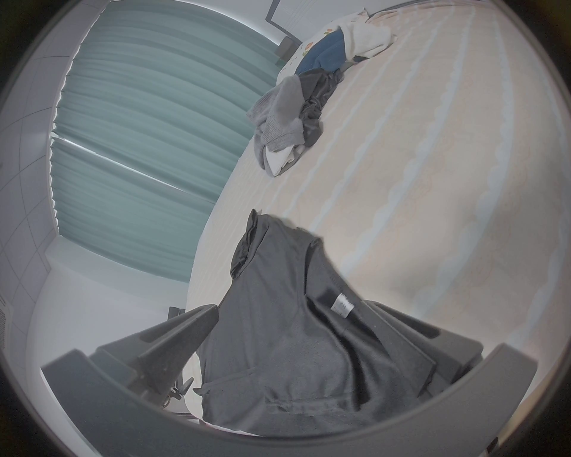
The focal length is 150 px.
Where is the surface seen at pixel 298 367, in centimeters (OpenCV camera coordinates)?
(1.5, 15.2, 13.3)

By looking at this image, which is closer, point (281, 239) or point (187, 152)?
point (281, 239)

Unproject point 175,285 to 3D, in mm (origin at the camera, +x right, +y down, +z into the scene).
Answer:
(-1843, 953, 2164)

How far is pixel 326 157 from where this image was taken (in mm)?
238

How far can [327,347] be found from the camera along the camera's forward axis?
12.2 centimetres

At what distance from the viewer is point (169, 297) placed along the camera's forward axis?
1.973m

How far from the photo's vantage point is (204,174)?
1.444 meters

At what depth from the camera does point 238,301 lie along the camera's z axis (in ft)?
1.016

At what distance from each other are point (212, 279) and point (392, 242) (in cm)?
61.7

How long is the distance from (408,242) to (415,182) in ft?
0.190

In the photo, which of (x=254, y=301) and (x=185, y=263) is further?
(x=185, y=263)

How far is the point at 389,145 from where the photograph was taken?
0.147m

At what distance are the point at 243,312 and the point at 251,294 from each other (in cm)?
4.3

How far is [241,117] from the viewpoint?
1.223 meters

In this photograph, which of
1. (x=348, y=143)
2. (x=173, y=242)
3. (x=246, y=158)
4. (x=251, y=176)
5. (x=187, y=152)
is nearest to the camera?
(x=348, y=143)

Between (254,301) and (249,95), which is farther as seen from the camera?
(249,95)

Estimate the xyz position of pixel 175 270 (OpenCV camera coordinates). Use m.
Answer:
(-1.752, 0.659, 2.099)

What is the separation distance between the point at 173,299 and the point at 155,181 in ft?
5.958

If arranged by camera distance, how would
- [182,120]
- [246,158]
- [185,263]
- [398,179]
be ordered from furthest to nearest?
[185,263] → [182,120] → [246,158] → [398,179]

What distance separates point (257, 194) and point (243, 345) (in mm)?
382

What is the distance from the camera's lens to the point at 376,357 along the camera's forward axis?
0.089m

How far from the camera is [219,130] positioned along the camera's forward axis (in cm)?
123.3

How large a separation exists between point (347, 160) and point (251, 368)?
0.344 m
